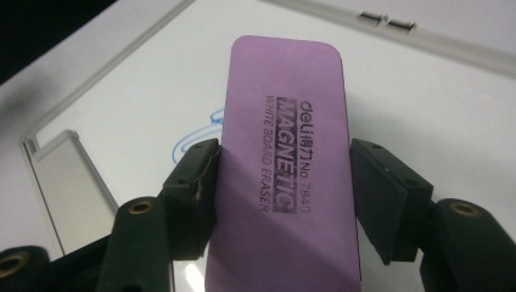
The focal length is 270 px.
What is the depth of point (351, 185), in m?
0.090
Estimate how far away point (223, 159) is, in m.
0.093
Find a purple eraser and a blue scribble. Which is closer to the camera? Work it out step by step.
Purple eraser: at (284, 246), depth ≈ 8.2 cm
Blue scribble: at (207, 132), depth ≈ 21.1 cm
Depths: 8.2 < 21.1
Closer: purple eraser
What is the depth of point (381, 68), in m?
0.189
